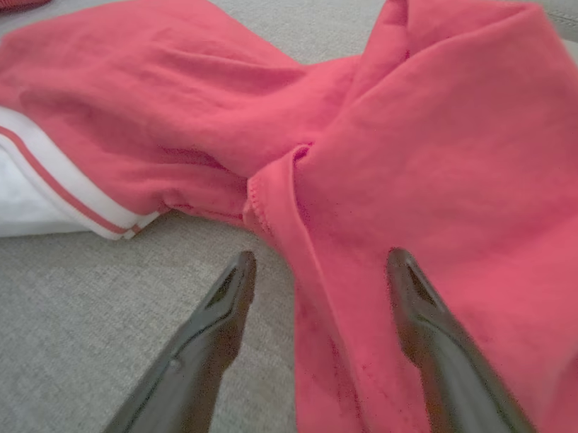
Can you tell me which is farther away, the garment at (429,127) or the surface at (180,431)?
the garment at (429,127)
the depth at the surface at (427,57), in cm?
about 9.7 centimeters
